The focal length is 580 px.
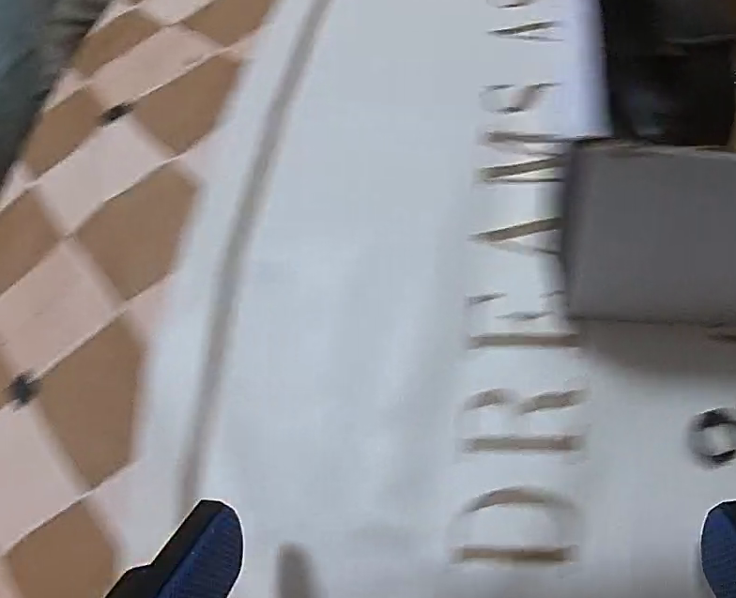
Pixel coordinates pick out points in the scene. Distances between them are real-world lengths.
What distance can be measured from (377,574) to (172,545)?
5.5 centimetres

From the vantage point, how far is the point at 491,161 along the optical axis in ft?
0.56

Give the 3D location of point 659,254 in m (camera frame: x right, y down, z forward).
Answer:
(0.058, -0.010, 0.105)

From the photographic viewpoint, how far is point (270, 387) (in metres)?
0.16

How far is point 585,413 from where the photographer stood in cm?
13.1

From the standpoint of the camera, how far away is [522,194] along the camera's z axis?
16.2 cm

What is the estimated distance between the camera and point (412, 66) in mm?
197

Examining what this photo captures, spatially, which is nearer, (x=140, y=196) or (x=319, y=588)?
(x=319, y=588)

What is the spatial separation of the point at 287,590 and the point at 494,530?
5.4cm

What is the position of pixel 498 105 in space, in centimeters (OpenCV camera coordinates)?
(4.1, -6.4, 17.9)

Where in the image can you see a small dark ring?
(715, 439)

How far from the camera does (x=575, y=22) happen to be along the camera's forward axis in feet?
0.30

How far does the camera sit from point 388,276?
0.16 meters

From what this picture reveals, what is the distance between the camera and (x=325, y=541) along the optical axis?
0.13 m

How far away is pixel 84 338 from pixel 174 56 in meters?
0.14

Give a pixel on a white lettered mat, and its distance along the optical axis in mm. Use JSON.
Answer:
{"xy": [371, 313], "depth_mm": 158}

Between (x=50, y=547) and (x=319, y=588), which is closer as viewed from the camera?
(x=319, y=588)

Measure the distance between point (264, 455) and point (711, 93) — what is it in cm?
15.5

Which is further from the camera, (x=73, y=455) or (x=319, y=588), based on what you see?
(x=73, y=455)
